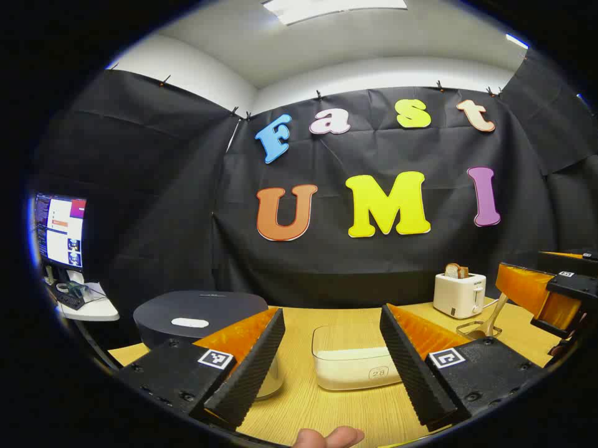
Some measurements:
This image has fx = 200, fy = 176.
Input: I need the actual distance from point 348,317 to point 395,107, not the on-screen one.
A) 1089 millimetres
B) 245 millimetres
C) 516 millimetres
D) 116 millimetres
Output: A)
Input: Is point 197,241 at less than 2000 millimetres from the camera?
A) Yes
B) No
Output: A)
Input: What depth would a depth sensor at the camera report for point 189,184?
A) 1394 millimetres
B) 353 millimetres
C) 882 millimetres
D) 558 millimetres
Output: C)
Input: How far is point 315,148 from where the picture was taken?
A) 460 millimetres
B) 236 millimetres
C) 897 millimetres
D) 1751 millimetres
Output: C)
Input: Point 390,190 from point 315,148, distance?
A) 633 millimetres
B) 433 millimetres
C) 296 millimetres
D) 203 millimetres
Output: B)
